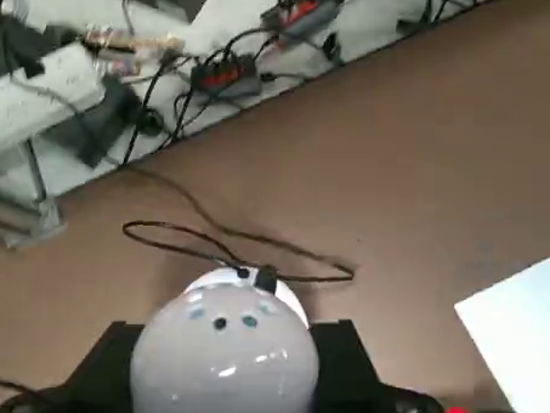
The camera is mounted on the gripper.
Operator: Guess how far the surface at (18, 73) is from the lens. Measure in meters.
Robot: 0.588 meters
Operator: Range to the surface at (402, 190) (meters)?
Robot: 0.592 meters
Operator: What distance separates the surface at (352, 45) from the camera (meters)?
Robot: 0.650 meters
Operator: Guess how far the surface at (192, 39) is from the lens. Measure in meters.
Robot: 0.676 meters
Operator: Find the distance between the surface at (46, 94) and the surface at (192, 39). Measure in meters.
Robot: 0.220 meters
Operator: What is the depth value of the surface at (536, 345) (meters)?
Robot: 0.535 meters
